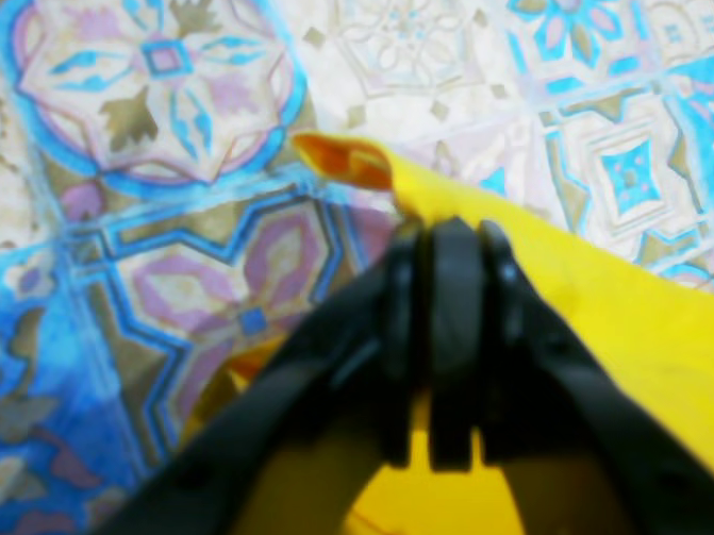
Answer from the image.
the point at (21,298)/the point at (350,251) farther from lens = The point at (350,251).
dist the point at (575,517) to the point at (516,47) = 22.2 cm.
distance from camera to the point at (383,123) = 22.2 cm.
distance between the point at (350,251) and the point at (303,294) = 2.3 cm.
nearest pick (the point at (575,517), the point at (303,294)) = The point at (575,517).
